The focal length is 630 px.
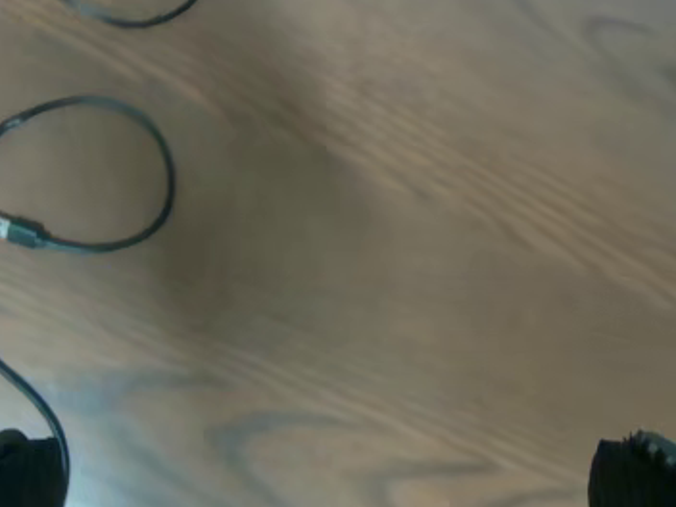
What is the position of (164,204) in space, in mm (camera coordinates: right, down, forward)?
(-120, -34, 430)

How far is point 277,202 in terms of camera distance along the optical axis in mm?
459

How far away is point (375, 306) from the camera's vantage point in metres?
0.469

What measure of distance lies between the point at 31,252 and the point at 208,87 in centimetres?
17.1

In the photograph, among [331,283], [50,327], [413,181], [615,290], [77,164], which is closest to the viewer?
[50,327]

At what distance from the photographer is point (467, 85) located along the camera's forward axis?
1.788 feet

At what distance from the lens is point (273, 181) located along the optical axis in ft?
1.516

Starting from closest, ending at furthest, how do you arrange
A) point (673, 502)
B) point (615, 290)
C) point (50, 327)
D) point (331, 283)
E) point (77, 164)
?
point (673, 502) → point (50, 327) → point (77, 164) → point (331, 283) → point (615, 290)

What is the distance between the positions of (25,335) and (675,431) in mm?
522

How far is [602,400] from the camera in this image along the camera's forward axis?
0.523 m

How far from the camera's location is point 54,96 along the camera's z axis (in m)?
0.419

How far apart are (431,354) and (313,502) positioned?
0.450 feet

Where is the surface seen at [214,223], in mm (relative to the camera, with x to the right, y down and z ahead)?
(-87, -21, 439)

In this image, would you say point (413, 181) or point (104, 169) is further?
point (413, 181)

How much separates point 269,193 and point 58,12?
195 mm

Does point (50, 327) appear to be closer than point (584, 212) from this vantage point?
Yes

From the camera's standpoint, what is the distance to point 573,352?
52.3 cm

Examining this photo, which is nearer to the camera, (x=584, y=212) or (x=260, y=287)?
(x=260, y=287)

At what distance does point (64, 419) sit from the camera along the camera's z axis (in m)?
0.380

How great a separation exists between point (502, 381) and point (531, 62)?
0.964ft

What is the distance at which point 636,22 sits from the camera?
63.8cm

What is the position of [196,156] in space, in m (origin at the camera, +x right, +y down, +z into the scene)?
(-0.101, -0.070, 0.445)

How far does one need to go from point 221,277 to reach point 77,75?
0.172m
